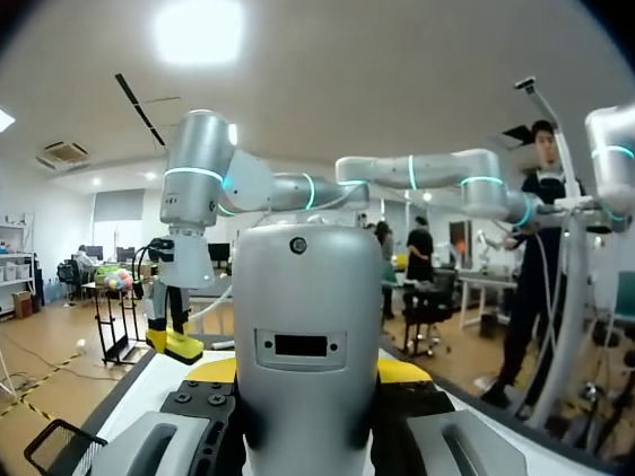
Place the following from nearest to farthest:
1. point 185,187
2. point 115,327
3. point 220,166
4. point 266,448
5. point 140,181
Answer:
point 266,448 → point 185,187 → point 220,166 → point 115,327 → point 140,181

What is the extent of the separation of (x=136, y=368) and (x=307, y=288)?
0.556 meters

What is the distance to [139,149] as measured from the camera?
110.44 inches

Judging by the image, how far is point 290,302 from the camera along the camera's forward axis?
64 millimetres

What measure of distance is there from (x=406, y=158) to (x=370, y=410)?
2.195 feet

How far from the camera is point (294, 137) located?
3.176m

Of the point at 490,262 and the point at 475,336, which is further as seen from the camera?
the point at 490,262

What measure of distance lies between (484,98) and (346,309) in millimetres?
2875

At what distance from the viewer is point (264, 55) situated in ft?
5.069

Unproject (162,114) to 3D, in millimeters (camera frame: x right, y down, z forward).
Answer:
(-1790, -1503, 2096)

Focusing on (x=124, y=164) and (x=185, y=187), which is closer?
(x=185, y=187)

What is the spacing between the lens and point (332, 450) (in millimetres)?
58

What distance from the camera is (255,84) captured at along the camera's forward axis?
193.5cm

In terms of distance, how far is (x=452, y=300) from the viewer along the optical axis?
2.129 meters

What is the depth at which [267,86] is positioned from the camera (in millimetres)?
1990

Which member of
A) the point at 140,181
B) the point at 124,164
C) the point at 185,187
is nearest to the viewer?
the point at 185,187

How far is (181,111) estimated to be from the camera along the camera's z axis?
7.051 ft

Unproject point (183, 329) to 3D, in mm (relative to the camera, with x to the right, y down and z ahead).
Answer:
(-237, 159, 352)

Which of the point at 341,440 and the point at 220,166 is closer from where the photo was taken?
the point at 341,440

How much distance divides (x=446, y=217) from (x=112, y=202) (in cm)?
751.8

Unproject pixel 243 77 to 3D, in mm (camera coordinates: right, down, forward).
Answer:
(-672, -1529, 1797)

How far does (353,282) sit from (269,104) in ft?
9.102

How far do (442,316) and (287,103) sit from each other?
9.107 feet
